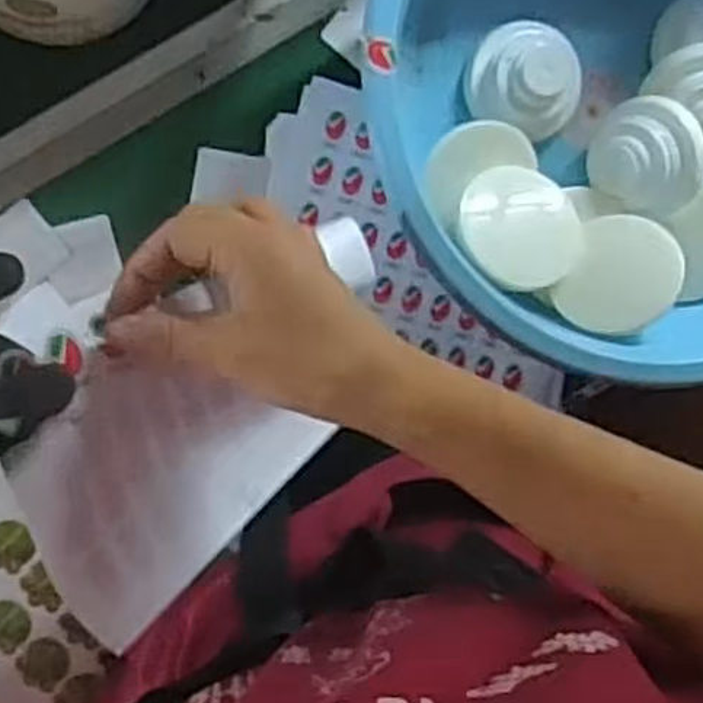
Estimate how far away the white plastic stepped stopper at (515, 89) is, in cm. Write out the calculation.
Edges: (534, 21), (534, 144)
True span: about 8.3 cm
Apparent span = 144 - 21 = 123 px
Focal length: about 1000 px
Distance = focal length * true span / apparent span = 1000 * 8.3 / 123 = 67.5 cm
